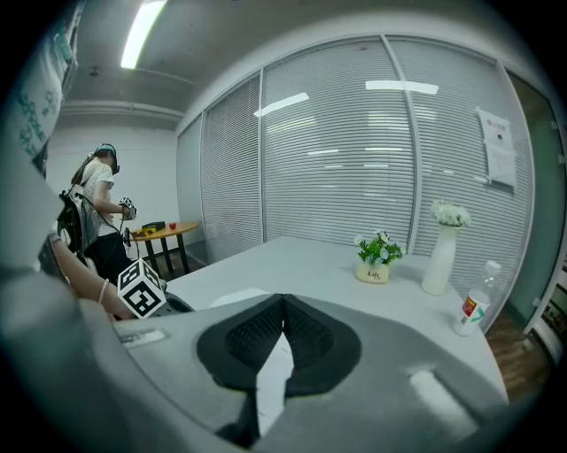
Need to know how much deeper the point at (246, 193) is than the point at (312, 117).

0.44 m

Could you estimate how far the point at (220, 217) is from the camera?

1.54 m

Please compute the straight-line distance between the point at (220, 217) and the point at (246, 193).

0.56 m

